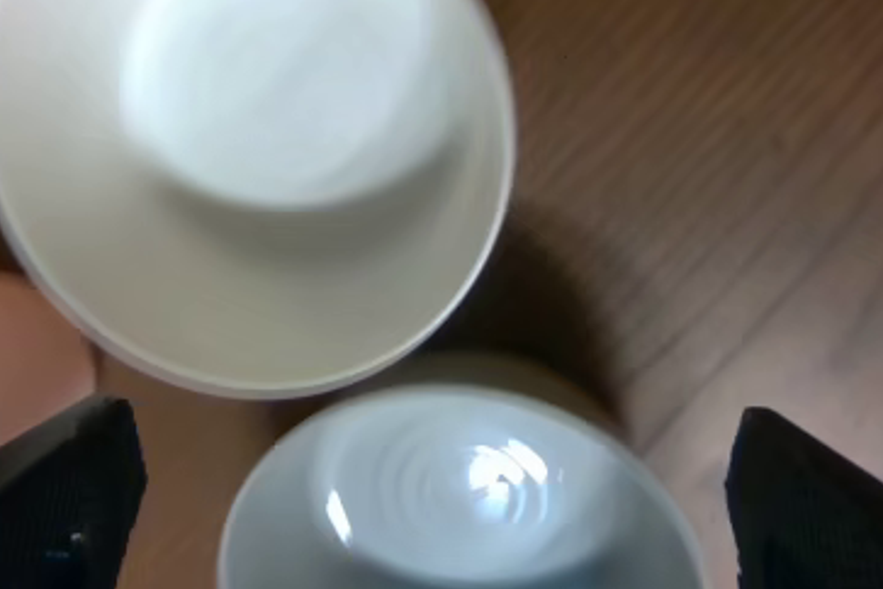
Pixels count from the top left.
To be in line with the round bowl at (x=261, y=283), the fingertips should slide 4.6 centimetres left.
The fingertips would come level with the round bowl at (x=261, y=283) after a forward move of 11.5 centimetres.
